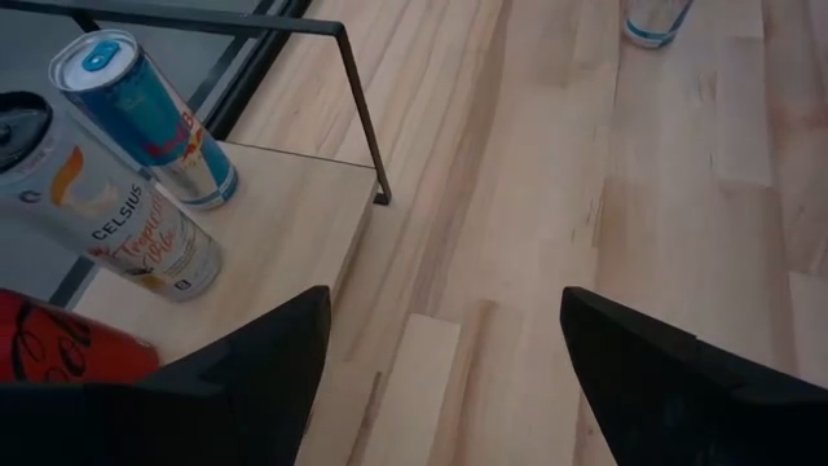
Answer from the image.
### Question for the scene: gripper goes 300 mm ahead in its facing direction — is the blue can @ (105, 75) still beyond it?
No

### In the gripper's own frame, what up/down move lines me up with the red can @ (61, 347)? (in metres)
Down by 0.072 m

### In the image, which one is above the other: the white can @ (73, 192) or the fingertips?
The white can @ (73, 192)

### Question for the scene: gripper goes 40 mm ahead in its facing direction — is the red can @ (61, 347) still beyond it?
Yes

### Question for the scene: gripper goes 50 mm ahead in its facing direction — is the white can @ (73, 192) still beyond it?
Yes

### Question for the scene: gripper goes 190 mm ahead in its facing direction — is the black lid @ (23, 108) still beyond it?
No

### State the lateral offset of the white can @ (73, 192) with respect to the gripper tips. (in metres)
Left by 0.181 m

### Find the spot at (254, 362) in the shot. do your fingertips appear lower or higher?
Higher

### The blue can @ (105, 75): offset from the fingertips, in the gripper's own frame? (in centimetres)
Left by 19.0 cm, up by 6.1 cm, forward by 15.9 cm

